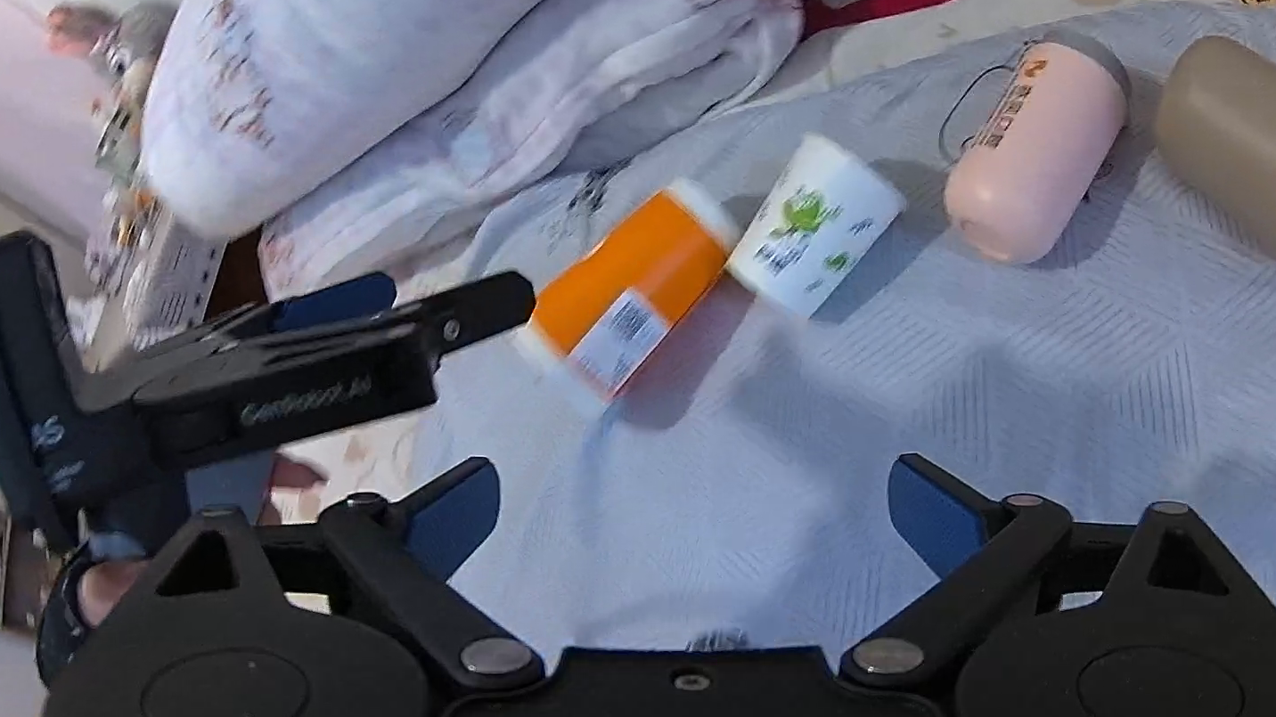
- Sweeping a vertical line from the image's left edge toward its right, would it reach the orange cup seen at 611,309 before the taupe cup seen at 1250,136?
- yes
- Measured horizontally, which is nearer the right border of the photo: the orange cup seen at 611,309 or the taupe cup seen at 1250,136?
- the taupe cup
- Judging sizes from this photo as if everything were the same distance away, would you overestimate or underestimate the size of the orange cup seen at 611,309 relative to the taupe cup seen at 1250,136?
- underestimate
